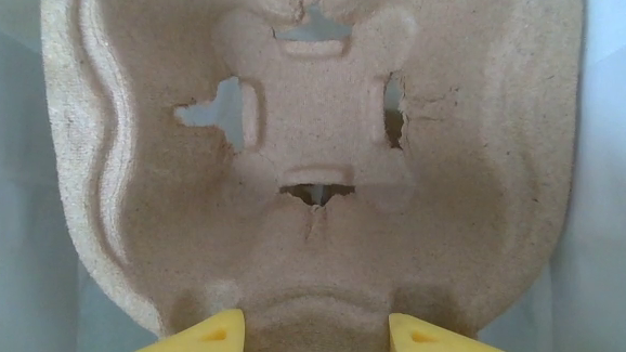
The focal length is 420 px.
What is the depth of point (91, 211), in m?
0.087
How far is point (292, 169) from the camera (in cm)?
11.3
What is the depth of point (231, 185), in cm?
11.4
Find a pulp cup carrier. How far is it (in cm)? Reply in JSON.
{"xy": [317, 135], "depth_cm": 11.2}
